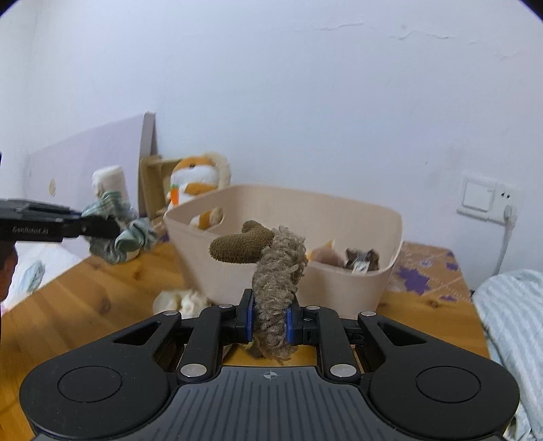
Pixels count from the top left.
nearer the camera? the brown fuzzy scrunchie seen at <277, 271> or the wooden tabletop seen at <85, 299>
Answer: Pretty sure it's the brown fuzzy scrunchie.
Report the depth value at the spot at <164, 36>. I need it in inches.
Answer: Its depth is about 19.7 in.
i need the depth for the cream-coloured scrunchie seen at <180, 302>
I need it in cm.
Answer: It's roughly 27.3 cm from the lens.
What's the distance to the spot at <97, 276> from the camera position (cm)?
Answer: 39.3 cm, roughly.
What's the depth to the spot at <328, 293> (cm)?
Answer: Looks like 21.7 cm.
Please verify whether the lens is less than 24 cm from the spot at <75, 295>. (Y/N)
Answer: N
